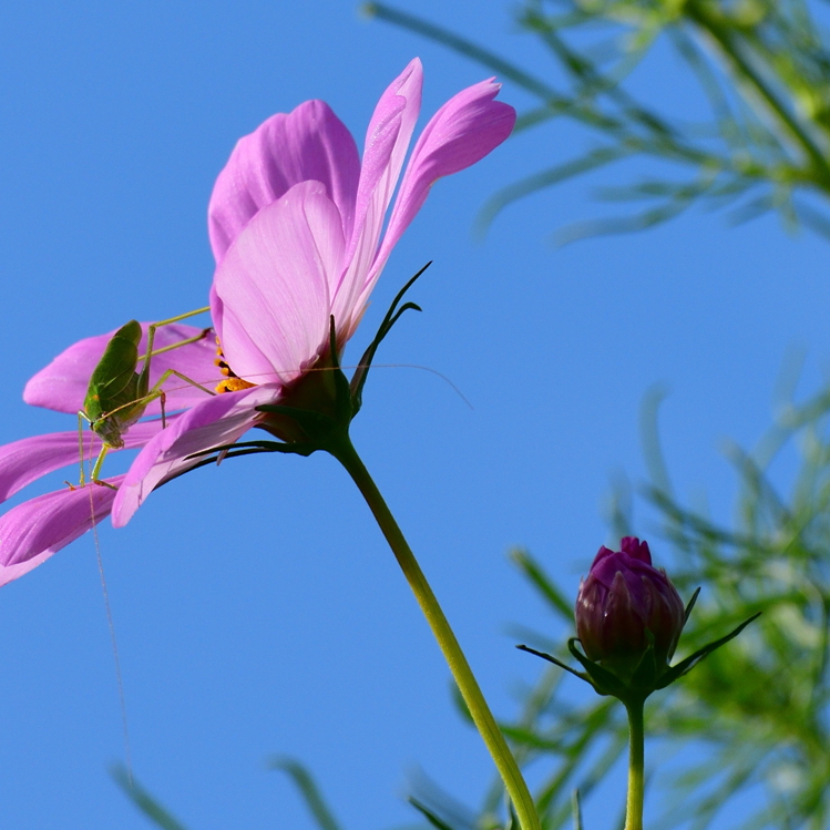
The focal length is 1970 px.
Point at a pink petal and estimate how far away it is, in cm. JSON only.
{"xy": [378, 186], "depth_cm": 18.9}
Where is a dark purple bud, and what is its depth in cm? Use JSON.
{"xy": [626, 608], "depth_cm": 18.4}
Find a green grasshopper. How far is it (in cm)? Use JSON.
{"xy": [126, 385], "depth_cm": 21.5}
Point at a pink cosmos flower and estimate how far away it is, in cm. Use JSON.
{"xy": [257, 304], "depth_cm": 18.9}
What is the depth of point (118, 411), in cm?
21.0
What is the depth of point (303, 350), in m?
0.19
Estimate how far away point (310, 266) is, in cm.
18.5
